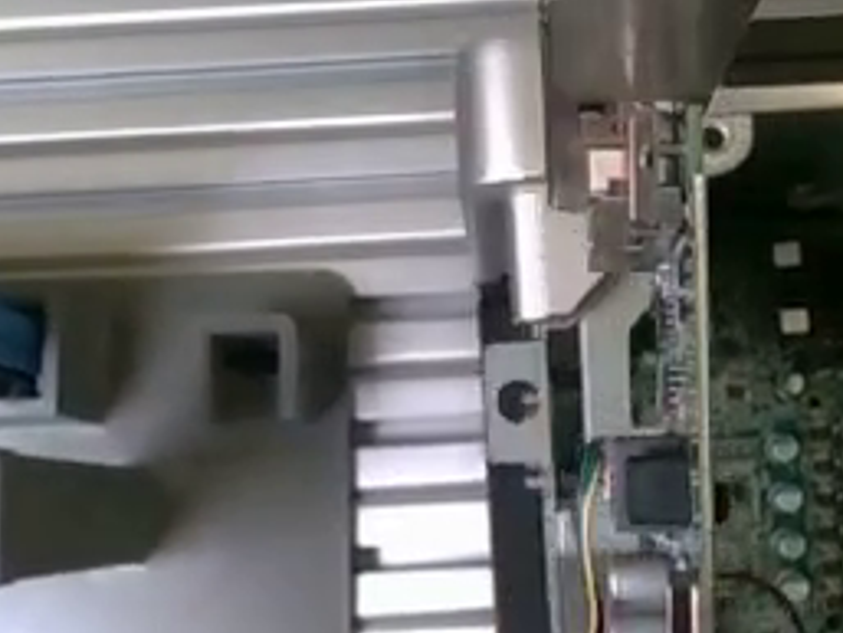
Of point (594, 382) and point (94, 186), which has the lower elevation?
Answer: Point (94, 186)
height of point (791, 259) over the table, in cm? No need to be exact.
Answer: 3 cm
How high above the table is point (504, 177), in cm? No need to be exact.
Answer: 17 cm
